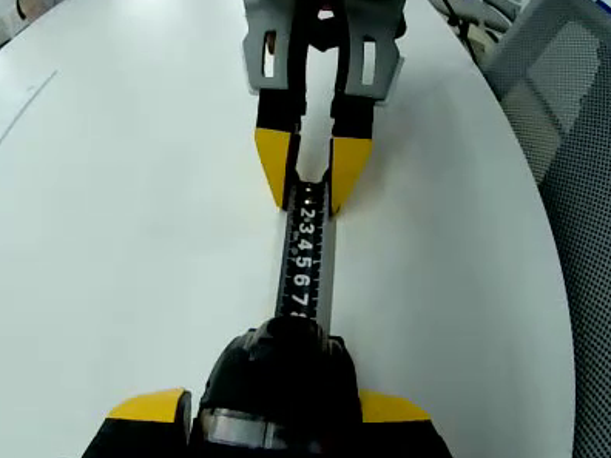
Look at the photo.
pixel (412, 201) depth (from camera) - 21.4 cm
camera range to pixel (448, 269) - 18.9 cm
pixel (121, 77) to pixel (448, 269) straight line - 38.6 cm
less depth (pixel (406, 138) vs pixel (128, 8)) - pixel (406, 138)
